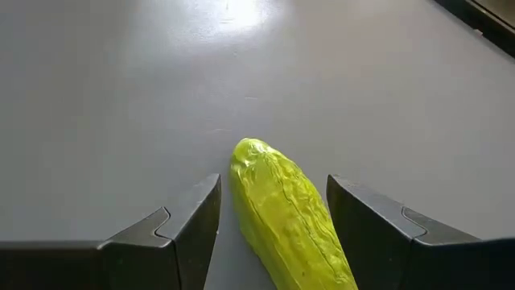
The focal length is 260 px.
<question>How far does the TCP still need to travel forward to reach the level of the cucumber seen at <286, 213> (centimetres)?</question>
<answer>About 1.7 centimetres.</answer>
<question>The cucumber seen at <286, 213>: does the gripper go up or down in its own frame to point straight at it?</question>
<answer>Down.</answer>
